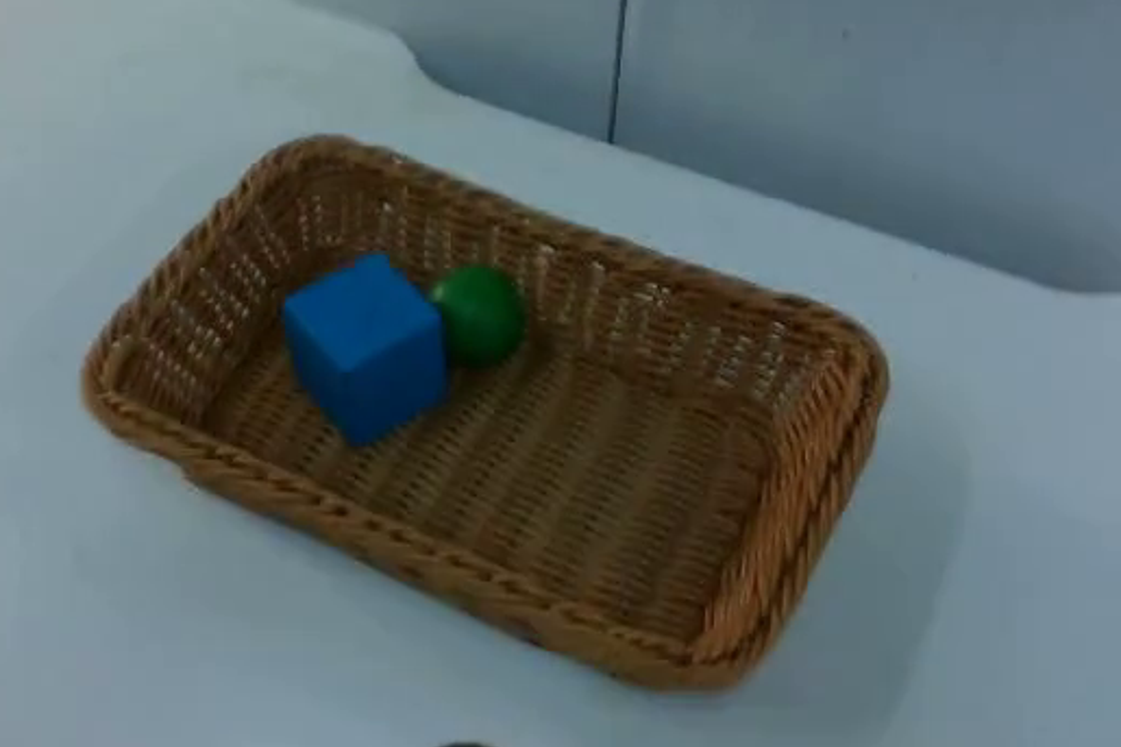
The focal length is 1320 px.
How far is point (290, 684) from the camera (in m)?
0.53
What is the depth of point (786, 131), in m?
0.68
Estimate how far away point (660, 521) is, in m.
0.55
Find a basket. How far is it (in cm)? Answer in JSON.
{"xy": [447, 552], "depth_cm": 48.3}
